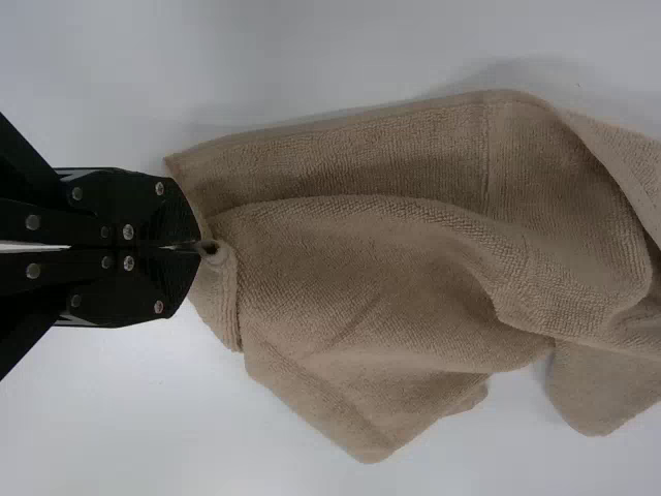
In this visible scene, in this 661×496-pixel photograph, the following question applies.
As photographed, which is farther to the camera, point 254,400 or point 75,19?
point 254,400

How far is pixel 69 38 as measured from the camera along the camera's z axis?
0.686ft

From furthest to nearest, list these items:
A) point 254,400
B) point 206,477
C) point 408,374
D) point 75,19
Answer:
point 206,477 > point 254,400 > point 408,374 > point 75,19

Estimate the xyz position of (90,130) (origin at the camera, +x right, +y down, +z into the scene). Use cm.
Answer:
(-14.1, -6.6, 23.2)

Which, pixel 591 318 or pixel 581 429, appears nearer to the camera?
pixel 591 318

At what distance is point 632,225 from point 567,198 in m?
0.04

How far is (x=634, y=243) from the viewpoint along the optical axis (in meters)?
0.24

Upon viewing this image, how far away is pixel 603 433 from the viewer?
1.132ft

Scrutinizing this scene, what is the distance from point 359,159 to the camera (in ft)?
0.80

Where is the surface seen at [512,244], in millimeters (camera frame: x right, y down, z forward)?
(100, -1, 229)

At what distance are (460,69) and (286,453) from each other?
35.0cm

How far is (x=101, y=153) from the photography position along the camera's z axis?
0.781 ft

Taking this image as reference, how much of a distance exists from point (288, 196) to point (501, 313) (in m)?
0.15

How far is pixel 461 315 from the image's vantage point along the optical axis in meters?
0.27

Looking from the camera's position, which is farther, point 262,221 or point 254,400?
point 254,400

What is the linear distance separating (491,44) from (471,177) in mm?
75

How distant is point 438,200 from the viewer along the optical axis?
25.9 centimetres

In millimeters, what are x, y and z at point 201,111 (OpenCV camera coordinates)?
(-76, -77, 231)

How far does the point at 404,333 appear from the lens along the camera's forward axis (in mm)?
257

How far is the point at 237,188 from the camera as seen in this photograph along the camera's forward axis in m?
0.25

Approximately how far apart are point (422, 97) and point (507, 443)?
0.34 meters

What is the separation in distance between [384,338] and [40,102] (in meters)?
0.24

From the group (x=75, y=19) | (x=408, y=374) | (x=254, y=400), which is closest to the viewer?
(x=75, y=19)
